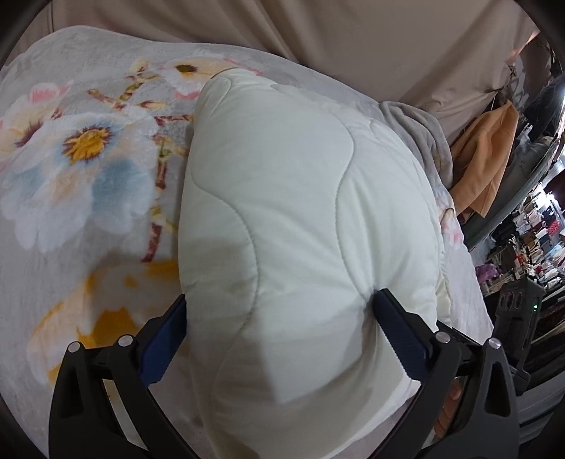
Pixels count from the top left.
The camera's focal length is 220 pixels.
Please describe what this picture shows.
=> A pair of black gripper fingers is positioned at a bulky off-white garment with stitched seams, which lies on a flower-printed cloth, with other fabrics and a cluttered area visible in the background.
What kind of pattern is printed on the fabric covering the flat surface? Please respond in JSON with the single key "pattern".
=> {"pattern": "floral"}
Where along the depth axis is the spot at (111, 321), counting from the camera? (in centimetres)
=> 10.8
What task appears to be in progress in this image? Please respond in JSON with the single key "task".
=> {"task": "handling or folding a garment"}
